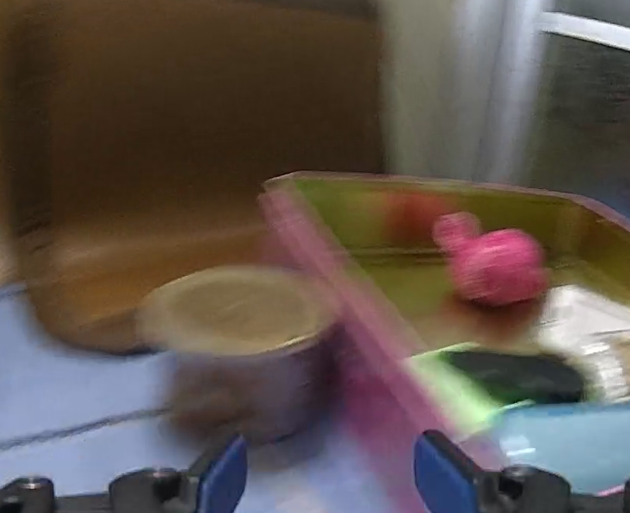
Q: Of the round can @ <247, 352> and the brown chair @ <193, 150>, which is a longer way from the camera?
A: The brown chair is farther.
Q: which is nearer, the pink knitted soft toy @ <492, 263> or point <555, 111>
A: Going with the pink knitted soft toy @ <492, 263>.
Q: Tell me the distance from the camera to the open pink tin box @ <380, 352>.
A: Roughly 23.1 cm.
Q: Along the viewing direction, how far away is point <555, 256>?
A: It's about 51.2 cm away.
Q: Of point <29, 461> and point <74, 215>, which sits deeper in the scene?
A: Farther: point <74, 215>
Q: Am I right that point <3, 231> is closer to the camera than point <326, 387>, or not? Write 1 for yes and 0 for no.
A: 0
